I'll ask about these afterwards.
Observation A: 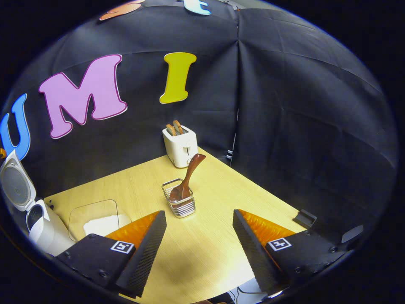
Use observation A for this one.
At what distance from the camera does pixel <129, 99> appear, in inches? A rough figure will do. 18 in
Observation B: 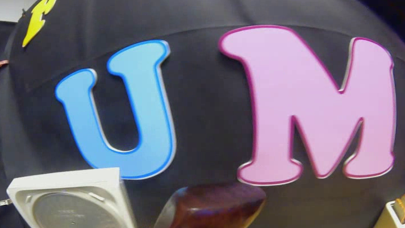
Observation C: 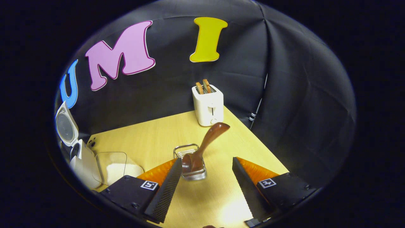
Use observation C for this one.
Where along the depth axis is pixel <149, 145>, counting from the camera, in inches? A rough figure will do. 16 in
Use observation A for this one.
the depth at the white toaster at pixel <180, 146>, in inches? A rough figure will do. 23 in
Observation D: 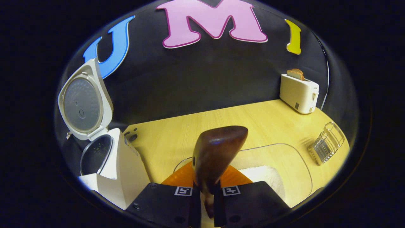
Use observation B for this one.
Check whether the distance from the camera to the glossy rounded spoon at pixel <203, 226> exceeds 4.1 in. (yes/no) no
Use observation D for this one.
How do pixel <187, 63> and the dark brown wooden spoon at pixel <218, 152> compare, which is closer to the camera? the dark brown wooden spoon at pixel <218, 152>
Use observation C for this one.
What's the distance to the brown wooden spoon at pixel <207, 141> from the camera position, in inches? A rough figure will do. 8 in
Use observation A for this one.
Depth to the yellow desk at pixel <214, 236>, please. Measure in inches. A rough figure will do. 12 in
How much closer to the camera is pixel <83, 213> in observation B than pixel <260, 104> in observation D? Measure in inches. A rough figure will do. 10 in
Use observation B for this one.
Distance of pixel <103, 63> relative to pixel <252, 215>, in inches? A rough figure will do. 15 in
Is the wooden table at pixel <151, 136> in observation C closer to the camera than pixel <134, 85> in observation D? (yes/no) no
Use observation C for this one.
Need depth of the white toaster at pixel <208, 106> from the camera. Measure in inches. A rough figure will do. 16 in
